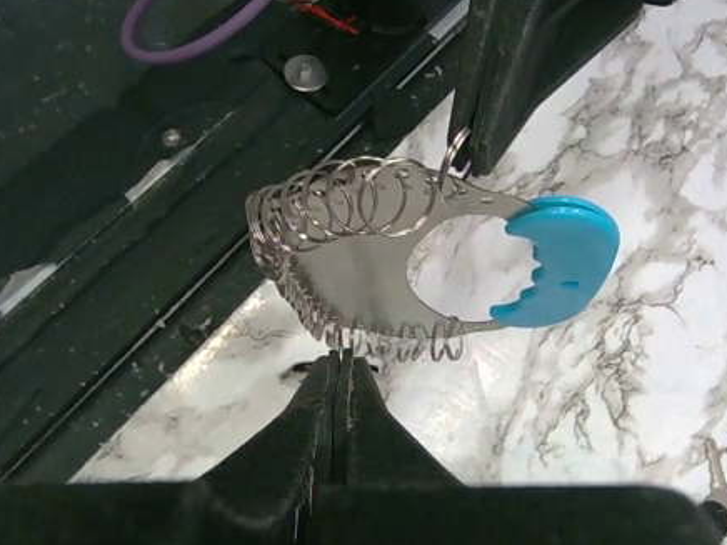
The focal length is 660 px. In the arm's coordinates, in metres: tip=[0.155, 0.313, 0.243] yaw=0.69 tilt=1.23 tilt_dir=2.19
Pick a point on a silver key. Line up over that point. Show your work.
Silver key: pixel (722, 494)
Going straight down, the gripper lands at: (279, 467)
Gap right in the image ≈ 0.271 m
Gap up in the image ≈ -0.015 m
Image right, in the arm's axes = (cos(yaw), sin(yaw)) = (cos(0.69), sin(0.69)) = (0.771, 0.637)
Image up, in the arm's axes = (-sin(yaw), cos(yaw)) = (-0.637, 0.771)
Move = gap right × image right + gap up × image up = 0.271 × (0.771, 0.637) + (-0.015) × (-0.637, 0.771) = (0.218, 0.161) m
Target = tip + move = (0.155, 0.313) + (0.218, 0.161) = (0.373, 0.474) m
Distance to move = √(0.218² + 0.161²) = 0.271 m
Already lined up (within 0.02 m)? 0.271 ≥ 0.02, so no
